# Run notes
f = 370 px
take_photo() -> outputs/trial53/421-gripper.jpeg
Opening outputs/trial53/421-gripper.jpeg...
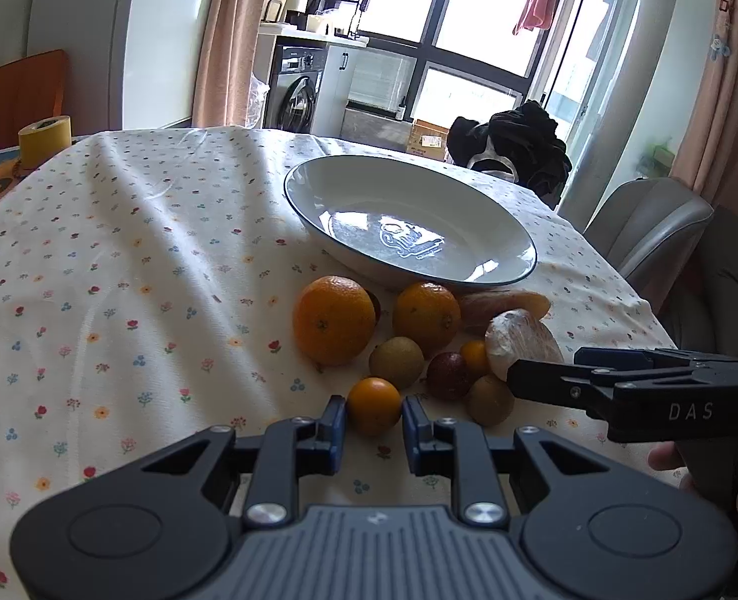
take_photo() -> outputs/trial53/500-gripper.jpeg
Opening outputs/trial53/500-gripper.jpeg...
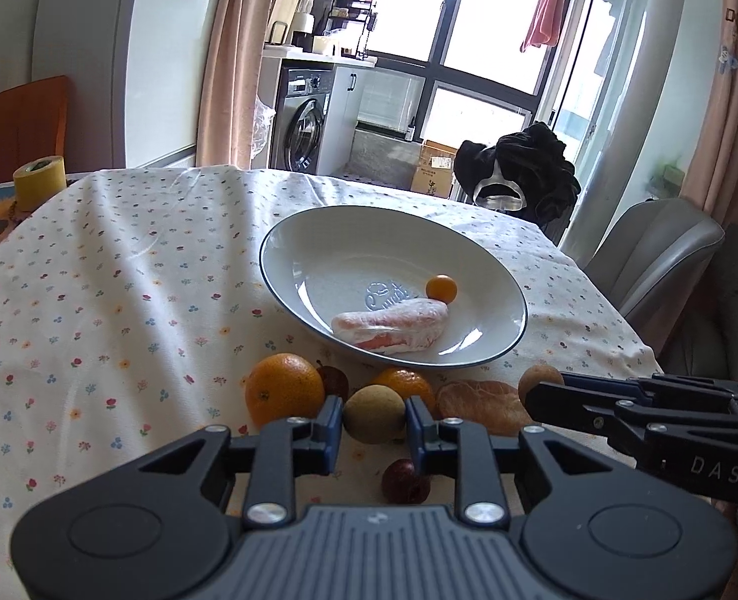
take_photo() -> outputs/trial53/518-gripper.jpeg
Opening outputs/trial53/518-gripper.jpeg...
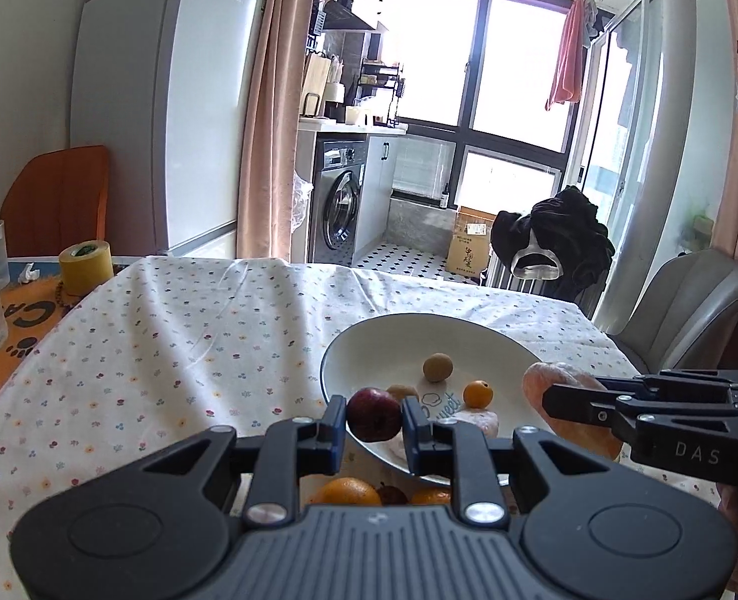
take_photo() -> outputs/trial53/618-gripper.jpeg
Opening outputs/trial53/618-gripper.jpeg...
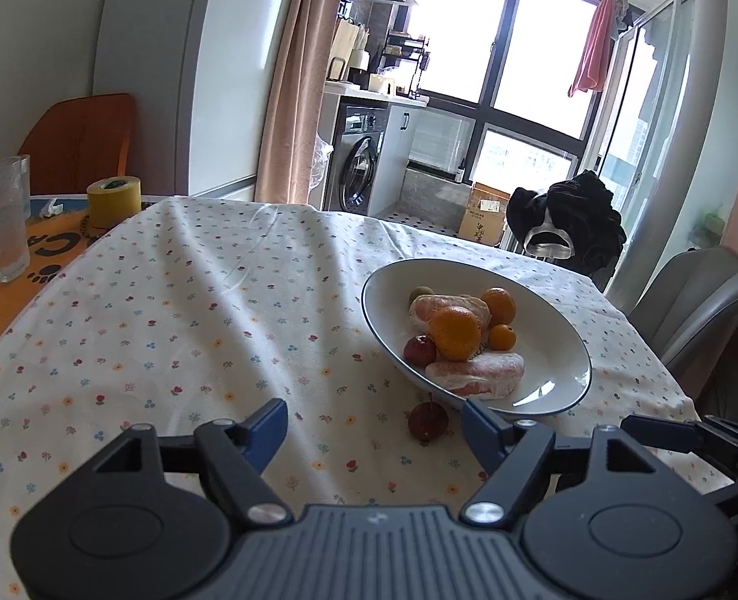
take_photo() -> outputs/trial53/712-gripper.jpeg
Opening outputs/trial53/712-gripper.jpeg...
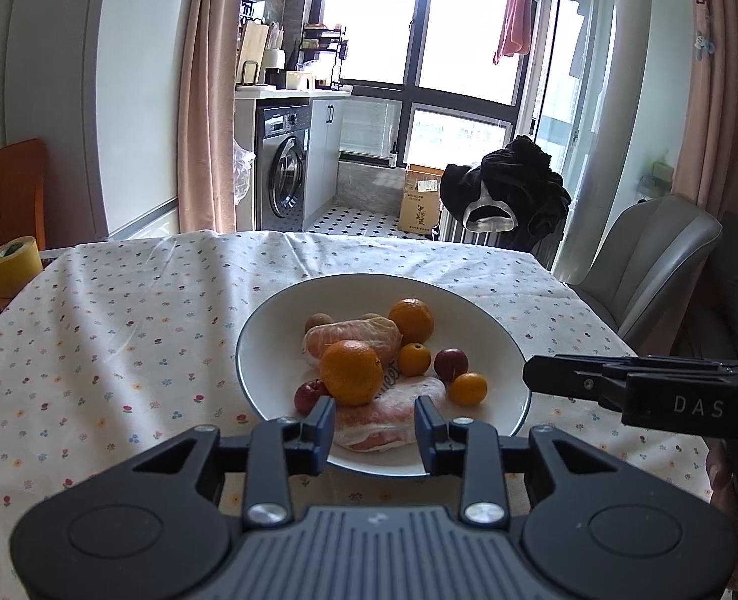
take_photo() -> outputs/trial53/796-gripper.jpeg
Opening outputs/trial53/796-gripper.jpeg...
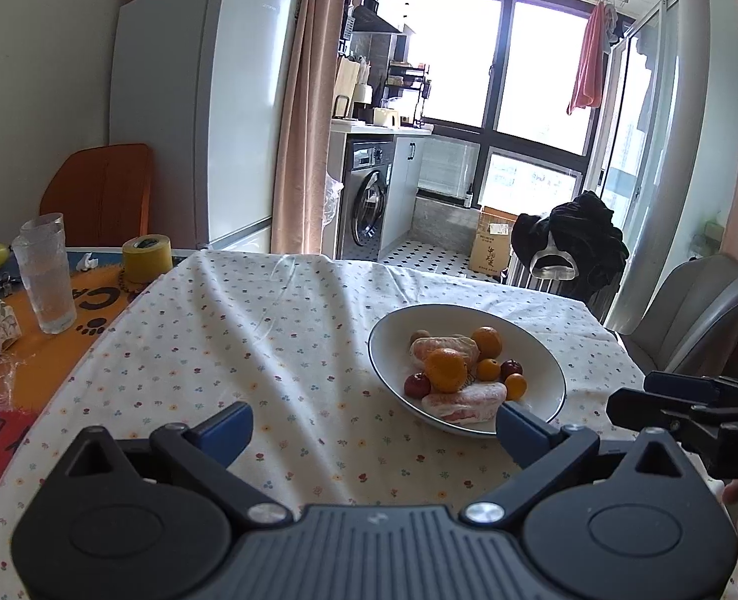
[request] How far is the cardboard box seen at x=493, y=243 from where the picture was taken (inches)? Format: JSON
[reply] {"answer_in": 95.8}
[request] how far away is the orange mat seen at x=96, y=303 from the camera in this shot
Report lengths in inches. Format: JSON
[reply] {"answer_in": 16.5}
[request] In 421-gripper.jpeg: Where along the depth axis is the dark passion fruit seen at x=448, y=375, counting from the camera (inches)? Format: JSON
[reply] {"answer_in": 7.1}
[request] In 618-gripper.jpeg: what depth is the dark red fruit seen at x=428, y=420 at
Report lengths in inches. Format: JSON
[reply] {"answer_in": 8.9}
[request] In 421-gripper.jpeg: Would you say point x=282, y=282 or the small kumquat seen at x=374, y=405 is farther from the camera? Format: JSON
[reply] {"answer": "point x=282, y=282"}
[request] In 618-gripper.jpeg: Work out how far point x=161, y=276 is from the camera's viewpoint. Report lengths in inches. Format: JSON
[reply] {"answer_in": 12.7}
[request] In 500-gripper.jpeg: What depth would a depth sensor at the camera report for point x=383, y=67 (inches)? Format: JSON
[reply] {"answer_in": 94.8}
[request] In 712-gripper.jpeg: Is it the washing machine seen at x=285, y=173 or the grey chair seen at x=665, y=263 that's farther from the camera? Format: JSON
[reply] {"answer": "washing machine"}
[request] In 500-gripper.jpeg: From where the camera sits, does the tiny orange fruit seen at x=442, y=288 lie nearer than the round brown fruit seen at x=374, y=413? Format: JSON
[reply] {"answer": false}
